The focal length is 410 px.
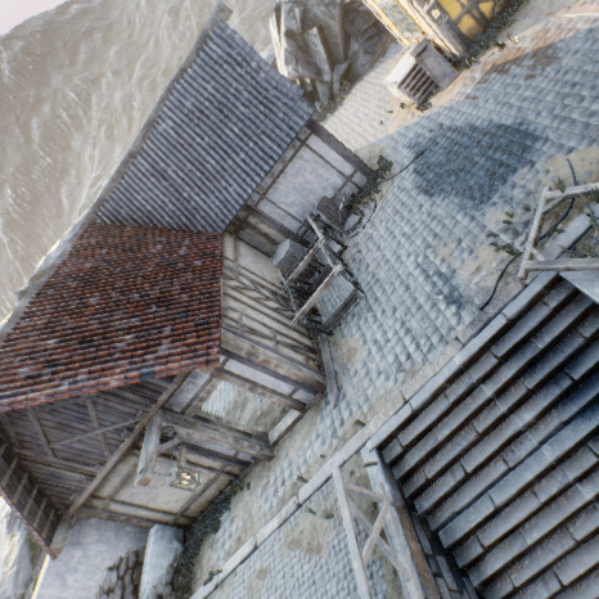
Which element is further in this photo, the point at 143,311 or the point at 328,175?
the point at 328,175

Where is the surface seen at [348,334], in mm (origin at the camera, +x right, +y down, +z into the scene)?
(1214, 804, 9813)

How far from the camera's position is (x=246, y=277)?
35.9ft

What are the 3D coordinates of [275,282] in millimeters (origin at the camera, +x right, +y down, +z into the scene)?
(-643, -553, 12077)

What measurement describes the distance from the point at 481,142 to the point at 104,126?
259 ft

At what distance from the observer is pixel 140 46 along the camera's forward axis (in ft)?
247

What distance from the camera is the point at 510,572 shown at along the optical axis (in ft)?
21.1

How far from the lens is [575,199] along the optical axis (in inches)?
248

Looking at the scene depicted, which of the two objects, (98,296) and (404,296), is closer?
(404,296)

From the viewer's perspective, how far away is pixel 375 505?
7.04 metres

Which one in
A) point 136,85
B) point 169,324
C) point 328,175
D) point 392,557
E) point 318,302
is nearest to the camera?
point 392,557

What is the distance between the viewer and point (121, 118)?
226 feet

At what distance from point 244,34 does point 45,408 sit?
53.7 metres

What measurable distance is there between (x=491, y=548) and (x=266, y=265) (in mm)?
8788

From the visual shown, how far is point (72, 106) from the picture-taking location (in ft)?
268

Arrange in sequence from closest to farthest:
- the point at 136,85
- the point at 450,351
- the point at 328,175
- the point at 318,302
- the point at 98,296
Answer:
the point at 450,351 < the point at 98,296 < the point at 318,302 < the point at 328,175 < the point at 136,85

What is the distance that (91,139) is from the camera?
7607cm

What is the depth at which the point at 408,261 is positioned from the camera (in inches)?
363

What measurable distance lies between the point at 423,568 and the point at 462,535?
1.10 metres

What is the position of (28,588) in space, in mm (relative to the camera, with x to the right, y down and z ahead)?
(-6772, 7238, 11820)

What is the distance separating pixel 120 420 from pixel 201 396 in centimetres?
155

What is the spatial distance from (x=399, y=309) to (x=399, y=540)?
4.23 m

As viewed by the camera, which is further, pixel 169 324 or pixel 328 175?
pixel 328 175
